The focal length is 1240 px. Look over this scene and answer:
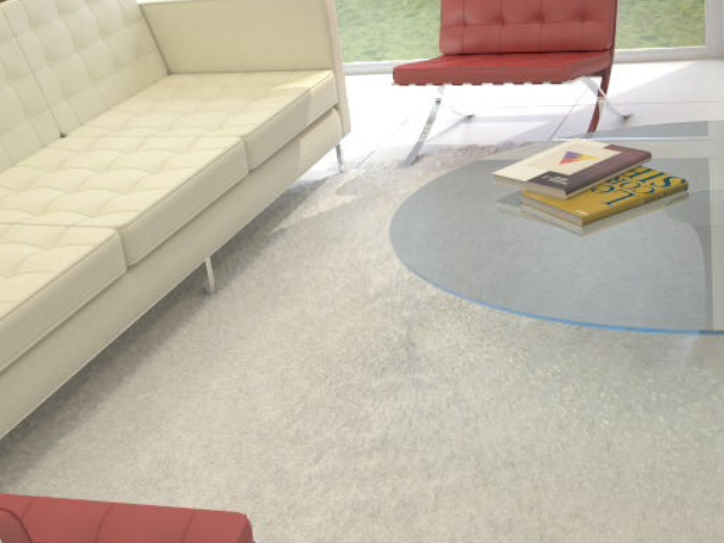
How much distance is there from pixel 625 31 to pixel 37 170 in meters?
2.99

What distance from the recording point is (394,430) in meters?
3.05

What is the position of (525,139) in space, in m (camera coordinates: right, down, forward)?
(0.64, -0.52, 5.01)

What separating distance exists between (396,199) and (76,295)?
1.65 metres

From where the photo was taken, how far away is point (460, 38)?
5.04 m

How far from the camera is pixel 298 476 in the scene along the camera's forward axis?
9.55 feet

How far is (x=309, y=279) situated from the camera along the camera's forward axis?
13.0 ft

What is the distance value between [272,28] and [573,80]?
1.14 meters

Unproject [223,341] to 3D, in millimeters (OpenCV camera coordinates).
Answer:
(-407, 206, 3633)

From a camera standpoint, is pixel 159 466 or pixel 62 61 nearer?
pixel 159 466

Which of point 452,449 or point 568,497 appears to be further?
point 452,449

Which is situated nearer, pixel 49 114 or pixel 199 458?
pixel 199 458

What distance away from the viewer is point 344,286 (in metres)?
3.88

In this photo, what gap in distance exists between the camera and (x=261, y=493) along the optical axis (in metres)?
2.87

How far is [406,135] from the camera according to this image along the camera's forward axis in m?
5.28

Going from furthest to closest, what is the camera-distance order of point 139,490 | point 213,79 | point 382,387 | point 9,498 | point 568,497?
point 213,79 → point 382,387 → point 139,490 → point 568,497 → point 9,498

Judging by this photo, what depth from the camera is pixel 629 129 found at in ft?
12.0

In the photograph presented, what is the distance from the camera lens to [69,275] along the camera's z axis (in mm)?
3149

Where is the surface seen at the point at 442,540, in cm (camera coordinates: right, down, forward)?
(17, 56, 262)

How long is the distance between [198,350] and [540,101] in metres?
2.44

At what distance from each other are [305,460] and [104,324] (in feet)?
2.42

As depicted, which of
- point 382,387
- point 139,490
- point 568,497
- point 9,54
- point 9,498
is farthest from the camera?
point 9,54

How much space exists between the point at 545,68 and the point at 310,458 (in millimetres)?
2035
